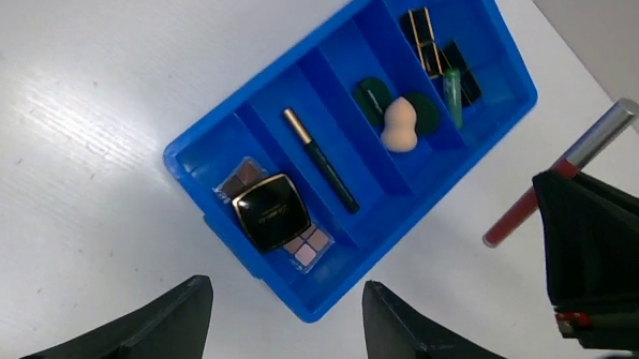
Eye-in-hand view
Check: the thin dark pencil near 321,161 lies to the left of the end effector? no
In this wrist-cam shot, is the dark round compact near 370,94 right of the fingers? yes
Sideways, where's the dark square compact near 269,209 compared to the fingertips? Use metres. Close to 0.026 m to the left.
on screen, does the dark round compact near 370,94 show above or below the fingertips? The dark round compact near 370,94 appears above the fingertips in the picture.
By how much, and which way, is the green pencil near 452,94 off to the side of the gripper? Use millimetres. It comes to 173 mm to the right.
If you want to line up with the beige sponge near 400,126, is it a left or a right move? Right.
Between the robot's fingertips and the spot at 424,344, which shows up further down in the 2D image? In the 2D image, the spot at 424,344 appears further down.
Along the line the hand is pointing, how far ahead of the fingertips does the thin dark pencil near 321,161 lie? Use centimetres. 25.6 cm ahead.
